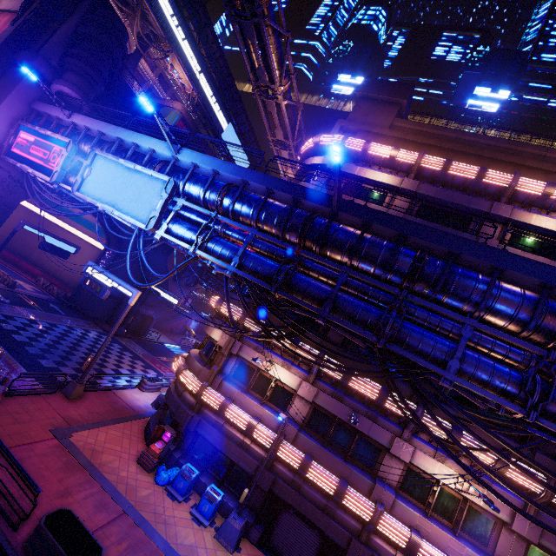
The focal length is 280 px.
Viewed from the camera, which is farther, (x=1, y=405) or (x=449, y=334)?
(x=1, y=405)

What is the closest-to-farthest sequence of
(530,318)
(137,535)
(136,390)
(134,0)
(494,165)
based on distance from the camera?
(530,318) → (137,535) → (494,165) → (136,390) → (134,0)

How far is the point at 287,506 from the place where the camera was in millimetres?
13734

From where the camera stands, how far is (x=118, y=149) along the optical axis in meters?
17.8

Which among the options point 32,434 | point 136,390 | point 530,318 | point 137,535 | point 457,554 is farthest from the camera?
point 136,390

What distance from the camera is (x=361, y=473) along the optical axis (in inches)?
519

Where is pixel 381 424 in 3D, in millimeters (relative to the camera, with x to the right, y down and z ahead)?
(5152, 7265, 13797)

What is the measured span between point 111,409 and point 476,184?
85.8ft

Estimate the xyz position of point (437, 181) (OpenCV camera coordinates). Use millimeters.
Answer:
(9910, -6021, 17281)

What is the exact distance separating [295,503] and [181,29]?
5966 cm

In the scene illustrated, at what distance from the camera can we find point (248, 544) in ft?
43.0

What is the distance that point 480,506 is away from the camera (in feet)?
39.1

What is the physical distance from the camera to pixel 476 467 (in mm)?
12547

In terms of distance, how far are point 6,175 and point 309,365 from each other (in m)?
27.6

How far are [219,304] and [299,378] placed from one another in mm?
6603

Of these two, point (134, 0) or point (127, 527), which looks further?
point (134, 0)

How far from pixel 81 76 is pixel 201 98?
3450 cm

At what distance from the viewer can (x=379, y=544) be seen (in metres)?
12.4

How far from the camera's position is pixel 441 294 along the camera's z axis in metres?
10.8

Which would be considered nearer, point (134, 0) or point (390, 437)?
point (390, 437)

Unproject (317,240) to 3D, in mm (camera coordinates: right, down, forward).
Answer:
(1793, -1714, 12609)

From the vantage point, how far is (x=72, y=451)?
1276 cm

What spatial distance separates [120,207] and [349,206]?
12.6m
